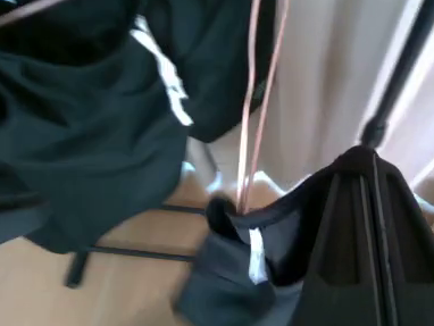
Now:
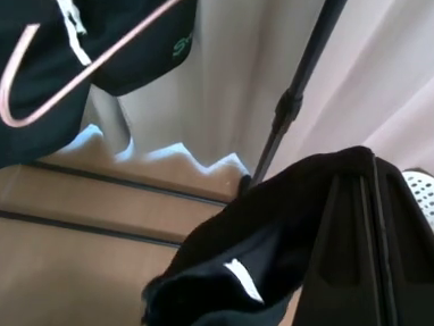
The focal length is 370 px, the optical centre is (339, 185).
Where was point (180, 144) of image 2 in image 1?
[260, 173]
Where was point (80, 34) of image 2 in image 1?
[182, 100]
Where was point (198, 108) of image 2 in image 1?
[277, 139]
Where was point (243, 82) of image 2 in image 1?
[316, 108]
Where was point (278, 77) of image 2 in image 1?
[351, 101]
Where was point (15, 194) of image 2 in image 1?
[130, 234]
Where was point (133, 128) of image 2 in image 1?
[220, 165]
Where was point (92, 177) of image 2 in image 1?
[189, 212]
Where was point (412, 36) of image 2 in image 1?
out of view
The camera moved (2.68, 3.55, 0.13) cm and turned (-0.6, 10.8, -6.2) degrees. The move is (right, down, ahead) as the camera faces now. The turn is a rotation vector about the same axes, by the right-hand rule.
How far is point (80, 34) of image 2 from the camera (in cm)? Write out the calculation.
Match in image 1: (182, 100)
Lens distortion: too large to triangulate
Estimated depth ~ 43.6 cm
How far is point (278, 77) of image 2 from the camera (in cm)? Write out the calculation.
Match in image 1: (351, 101)
Lens distortion: small
Corrected for the turn = (351, 101) rotated by (0.6, -10.8, 6.2) degrees = (290, 94)
Parallax in y = 94 - 77 = 17 px
Pixels from centre = 94 - 185 = -91 px
Depth = (focal length * move down - pixels from centre * move ahead) / parallax = (370 * 3.55 - (-91) * 0.13) / 17 = (1313.5 - (-11.83)) / 17 = 1325.33 / 17 = 78.0 cm
